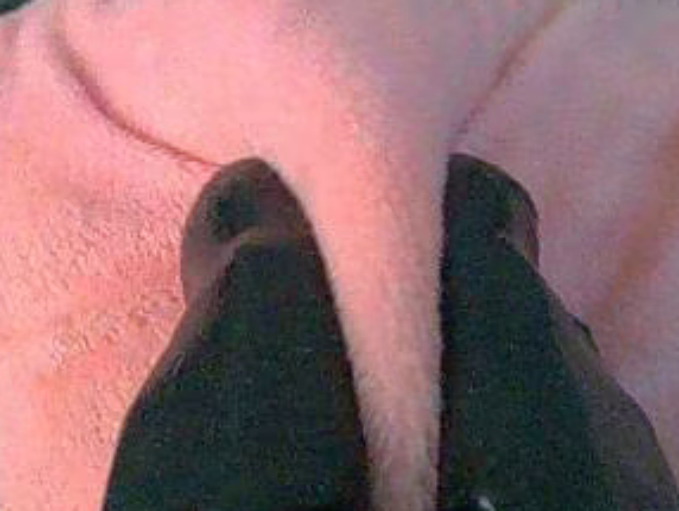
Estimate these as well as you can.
| farther from camera (the point at (366, 15) vs the point at (549, 395)) | The point at (366, 15) |
| farther from camera (the point at (651, 322) vs the point at (537, 13)) | The point at (537, 13) |
| depth of the point at (502, 74) | 127 mm |
| estimated depth of the point at (646, 236) | 118 mm |
| 3D distance between the point at (651, 322) and the point at (537, 13) | 54 mm |
| measured depth of the point at (141, 348) | 108 mm |
| direct distance the point at (366, 15)–the point at (549, 395) | 59 mm |
